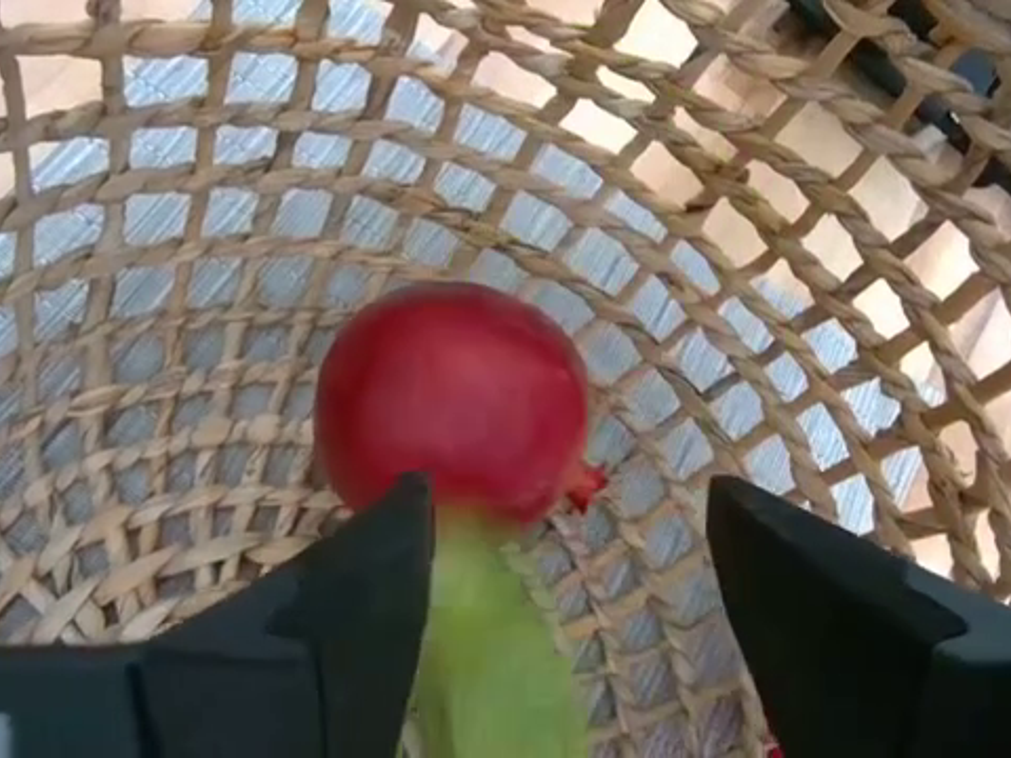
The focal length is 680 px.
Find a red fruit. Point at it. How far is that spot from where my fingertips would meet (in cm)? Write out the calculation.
Where the fingertips would meet: pixel (580, 497), depth ≈ 10.9 cm
Red fruit: pixel (451, 371), depth ≈ 18.1 cm
Forward = object depth - fingertip depth = 18.1 - 10.9 = 7.2 cm
Right of the fingertips ≈ -2.7 cm
Down from the fingertips ≈ -2.1 cm
Distance = √(forward² + right² + down²) = √(7.2² + (-2.7)² + (-2.1)²) = 8.0 cm
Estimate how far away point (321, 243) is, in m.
0.23
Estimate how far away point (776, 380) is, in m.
0.23
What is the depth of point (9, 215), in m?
0.18
